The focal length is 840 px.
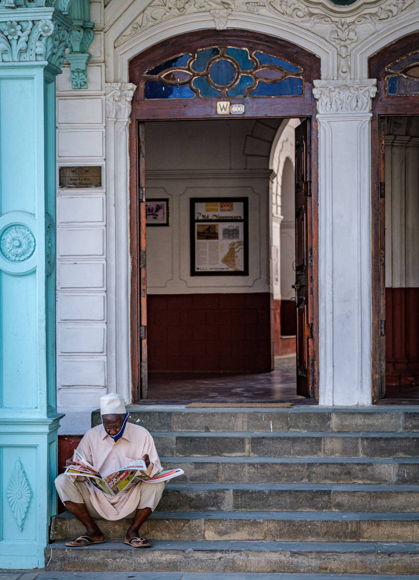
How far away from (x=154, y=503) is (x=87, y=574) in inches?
27.6

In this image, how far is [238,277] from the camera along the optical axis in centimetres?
1248

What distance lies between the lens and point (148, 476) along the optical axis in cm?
629

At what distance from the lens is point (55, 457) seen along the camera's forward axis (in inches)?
265

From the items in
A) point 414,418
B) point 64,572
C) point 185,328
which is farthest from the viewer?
point 185,328

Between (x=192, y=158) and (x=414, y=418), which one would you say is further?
(x=192, y=158)

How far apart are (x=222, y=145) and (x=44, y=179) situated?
20.2 ft

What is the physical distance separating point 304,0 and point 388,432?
13.7 ft

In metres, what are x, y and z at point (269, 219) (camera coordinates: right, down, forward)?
(0.90, -1.05, 12.54)

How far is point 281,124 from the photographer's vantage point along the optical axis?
490 inches

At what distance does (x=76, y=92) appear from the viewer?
8.21m

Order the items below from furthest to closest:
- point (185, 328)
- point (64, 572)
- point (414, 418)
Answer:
point (185, 328), point (414, 418), point (64, 572)

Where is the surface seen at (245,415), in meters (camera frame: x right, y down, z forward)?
(0.33, 1.13, 7.61)

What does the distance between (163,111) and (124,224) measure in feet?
3.90

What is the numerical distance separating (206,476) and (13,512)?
161cm

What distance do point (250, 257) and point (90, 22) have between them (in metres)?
5.13

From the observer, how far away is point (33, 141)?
6578mm

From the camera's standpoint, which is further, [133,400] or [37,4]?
[133,400]

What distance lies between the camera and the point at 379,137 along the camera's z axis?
824 cm

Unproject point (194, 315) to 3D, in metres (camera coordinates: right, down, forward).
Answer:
(-0.22, 0.38, 12.43)

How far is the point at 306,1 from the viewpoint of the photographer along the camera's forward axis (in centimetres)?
814

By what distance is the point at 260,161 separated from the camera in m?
12.5
